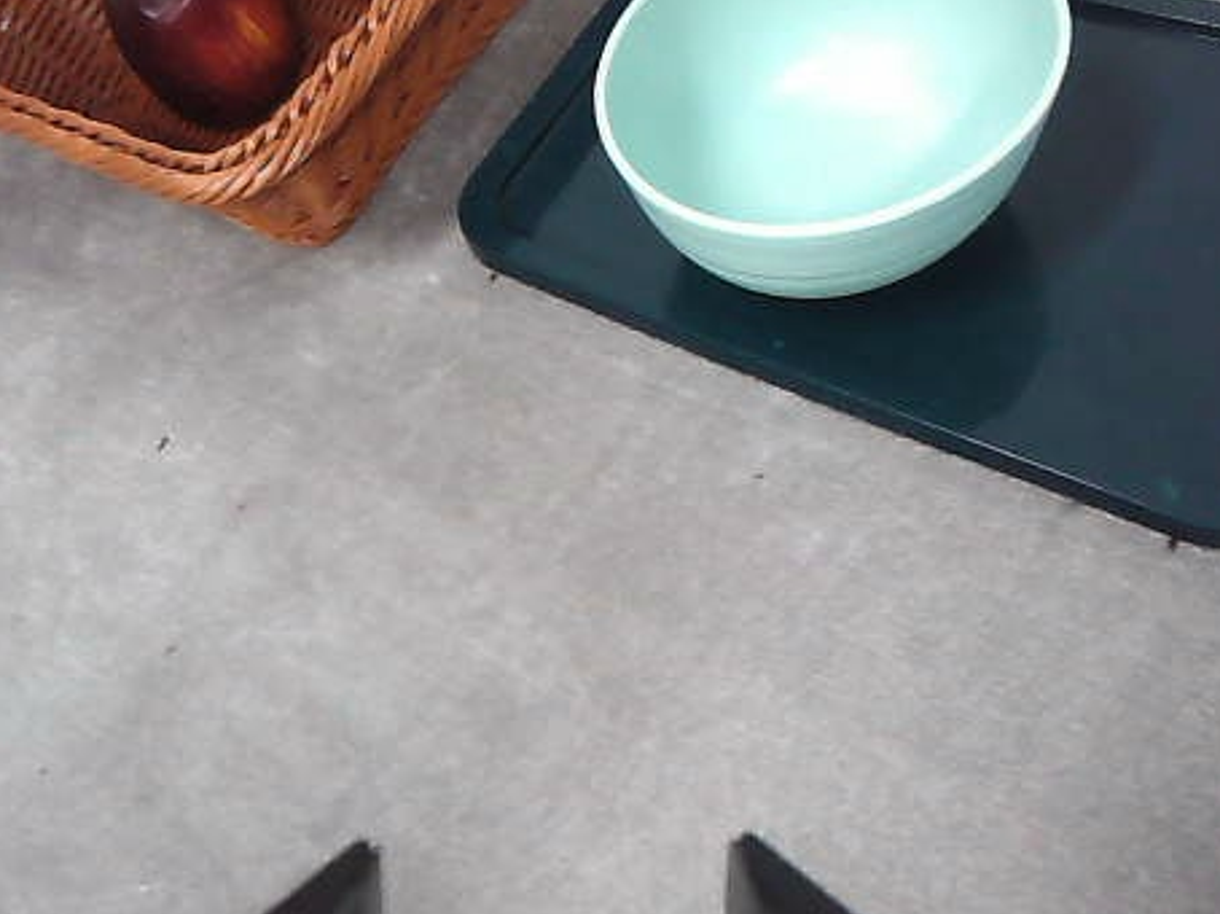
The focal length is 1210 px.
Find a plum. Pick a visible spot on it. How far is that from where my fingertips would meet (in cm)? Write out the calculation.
Where the fingertips would meet: at (557, 878), depth ~ 12.3 cm
Plum: at (205, 22), depth ~ 40.7 cm
Ahead = object depth - fingertip depth = 40.7 - 12.3 = 28.4 cm
Right of the fingertips ~ -11.5 cm
Down from the fingertips ~ -21.8 cm
Distance = sqrt(ahead**2 + right**2 + down**2) = sqrt(28.4**2 + (-11.5)**2 + (-21.8)**2) = 37.6 cm
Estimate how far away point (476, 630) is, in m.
0.338
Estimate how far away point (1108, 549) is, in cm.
30.1
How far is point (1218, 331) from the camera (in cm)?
31.3
